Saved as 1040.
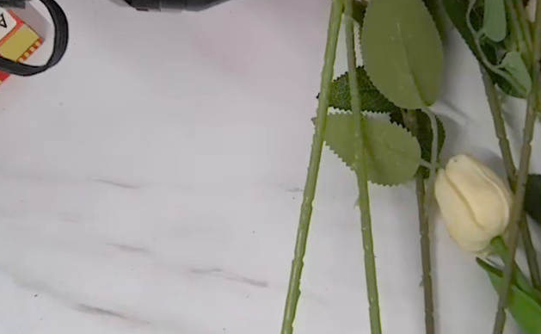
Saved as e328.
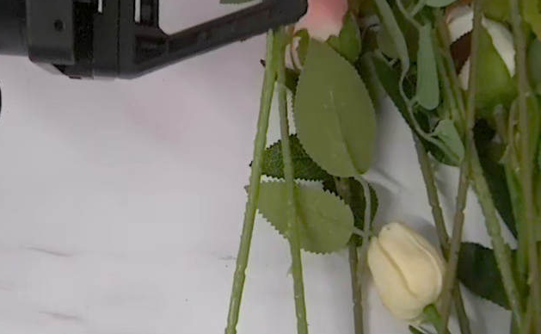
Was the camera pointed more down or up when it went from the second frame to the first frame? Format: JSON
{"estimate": "down"}
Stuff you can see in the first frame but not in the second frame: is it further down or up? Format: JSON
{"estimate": "down"}
